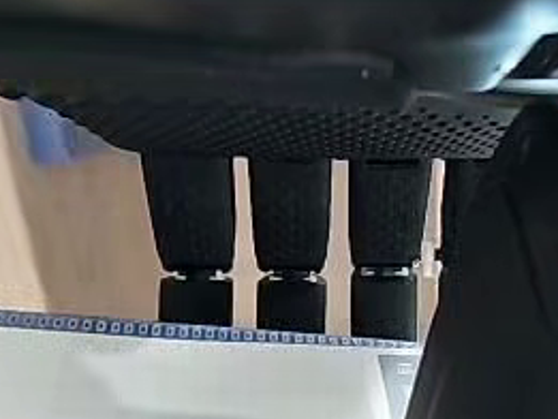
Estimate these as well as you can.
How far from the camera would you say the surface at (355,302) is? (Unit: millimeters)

It's roughly 150 millimeters from the lens.

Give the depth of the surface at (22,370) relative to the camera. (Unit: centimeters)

10.9 centimeters.

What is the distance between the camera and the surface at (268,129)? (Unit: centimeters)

Around 11.2 centimeters.

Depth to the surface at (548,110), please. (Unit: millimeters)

The camera is 56 millimeters from the surface at (548,110).

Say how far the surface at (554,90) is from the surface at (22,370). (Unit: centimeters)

Just about 9.1 centimeters.

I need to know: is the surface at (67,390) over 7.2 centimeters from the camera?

yes

